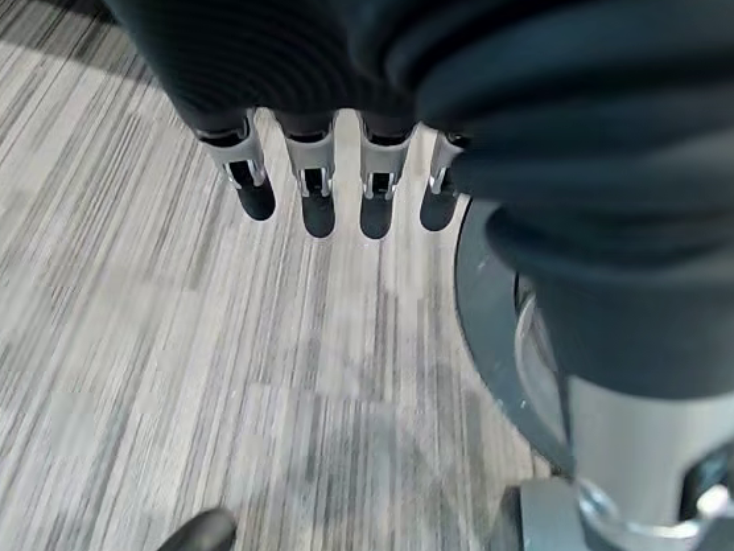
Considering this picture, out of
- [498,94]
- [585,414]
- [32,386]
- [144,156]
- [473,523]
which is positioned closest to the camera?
[498,94]

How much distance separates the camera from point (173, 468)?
1.710 feet

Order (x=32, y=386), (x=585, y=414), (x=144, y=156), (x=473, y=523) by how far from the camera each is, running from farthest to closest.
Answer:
1. (x=144, y=156)
2. (x=473, y=523)
3. (x=32, y=386)
4. (x=585, y=414)

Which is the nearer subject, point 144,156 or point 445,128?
point 445,128

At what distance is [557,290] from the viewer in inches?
2.61

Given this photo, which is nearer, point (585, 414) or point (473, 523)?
point (585, 414)

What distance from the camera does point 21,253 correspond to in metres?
0.578

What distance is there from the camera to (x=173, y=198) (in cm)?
69.7

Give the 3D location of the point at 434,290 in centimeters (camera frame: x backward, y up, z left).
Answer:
(-80.6, -2.8, -13.2)

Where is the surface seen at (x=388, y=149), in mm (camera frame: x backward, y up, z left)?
(-132, 40, -7)

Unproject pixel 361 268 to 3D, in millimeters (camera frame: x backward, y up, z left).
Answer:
(-765, 12, 11)

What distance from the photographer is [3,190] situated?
609 millimetres

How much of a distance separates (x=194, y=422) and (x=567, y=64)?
1.997 feet

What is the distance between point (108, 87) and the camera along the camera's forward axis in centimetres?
75.6

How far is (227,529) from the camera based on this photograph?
0.509 m

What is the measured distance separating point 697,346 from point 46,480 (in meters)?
0.636

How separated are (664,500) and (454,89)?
0.268 feet

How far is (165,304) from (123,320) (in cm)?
5.9

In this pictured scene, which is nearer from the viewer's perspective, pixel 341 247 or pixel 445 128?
pixel 445 128

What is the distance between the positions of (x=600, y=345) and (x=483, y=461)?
694mm

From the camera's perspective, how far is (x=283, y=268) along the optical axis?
27.85 inches

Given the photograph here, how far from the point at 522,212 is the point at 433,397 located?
0.672 m

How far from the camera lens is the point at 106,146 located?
2.298 ft
